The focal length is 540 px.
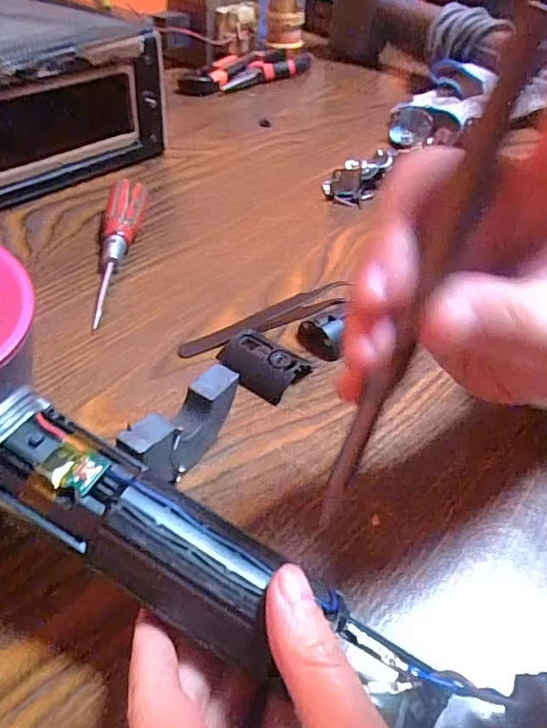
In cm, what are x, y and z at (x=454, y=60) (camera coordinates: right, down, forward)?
(19.6, -33.0, 58.9)

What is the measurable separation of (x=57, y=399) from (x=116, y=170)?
24.7 cm

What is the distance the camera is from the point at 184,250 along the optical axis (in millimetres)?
370

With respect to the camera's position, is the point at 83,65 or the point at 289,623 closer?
the point at 289,623

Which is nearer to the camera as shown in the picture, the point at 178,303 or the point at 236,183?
the point at 178,303

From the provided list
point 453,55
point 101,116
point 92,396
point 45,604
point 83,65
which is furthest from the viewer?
point 453,55

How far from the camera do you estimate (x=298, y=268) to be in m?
0.363

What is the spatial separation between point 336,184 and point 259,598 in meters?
0.354

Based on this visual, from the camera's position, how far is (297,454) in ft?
0.823

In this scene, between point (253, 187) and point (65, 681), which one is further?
point (253, 187)

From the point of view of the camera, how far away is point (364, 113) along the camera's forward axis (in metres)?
0.576

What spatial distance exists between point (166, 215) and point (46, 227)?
8.5cm

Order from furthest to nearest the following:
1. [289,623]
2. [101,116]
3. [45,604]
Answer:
[101,116] → [45,604] → [289,623]

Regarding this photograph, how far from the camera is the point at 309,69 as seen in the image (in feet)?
2.185

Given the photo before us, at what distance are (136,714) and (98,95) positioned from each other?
0.419 metres

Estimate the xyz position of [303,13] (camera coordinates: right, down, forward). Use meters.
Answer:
(0.039, -0.450, 0.692)

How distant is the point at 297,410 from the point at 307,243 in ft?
0.523

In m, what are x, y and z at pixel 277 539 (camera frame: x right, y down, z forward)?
(0.002, 0.072, 0.220)

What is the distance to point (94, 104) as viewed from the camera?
0.421 meters

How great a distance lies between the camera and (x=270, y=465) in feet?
0.804

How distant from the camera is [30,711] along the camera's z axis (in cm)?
16.9

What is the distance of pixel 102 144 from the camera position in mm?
420

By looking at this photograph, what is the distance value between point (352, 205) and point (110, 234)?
0.194 meters
